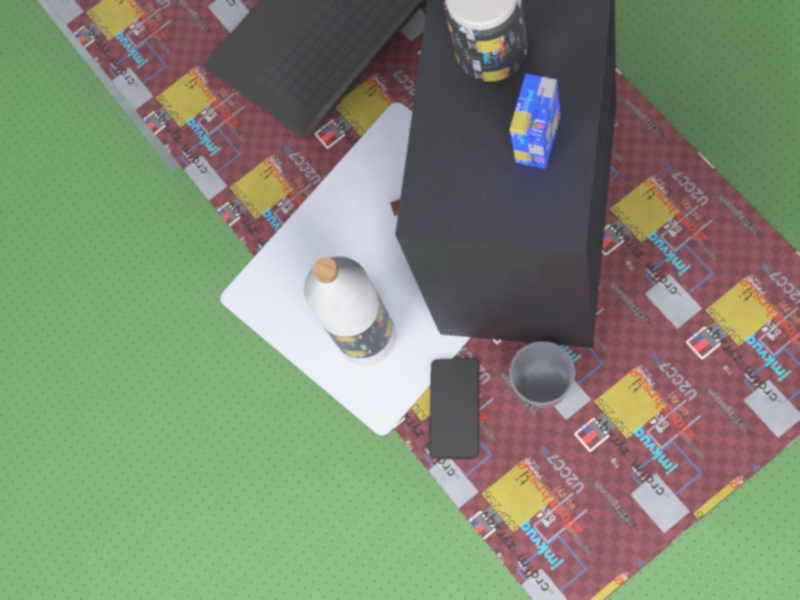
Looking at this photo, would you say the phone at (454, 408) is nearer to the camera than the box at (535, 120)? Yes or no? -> no
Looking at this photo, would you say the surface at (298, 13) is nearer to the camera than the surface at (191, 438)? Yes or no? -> yes
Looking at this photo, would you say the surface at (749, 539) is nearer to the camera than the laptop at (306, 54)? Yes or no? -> no
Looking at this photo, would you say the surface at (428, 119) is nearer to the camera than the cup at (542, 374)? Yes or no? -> yes
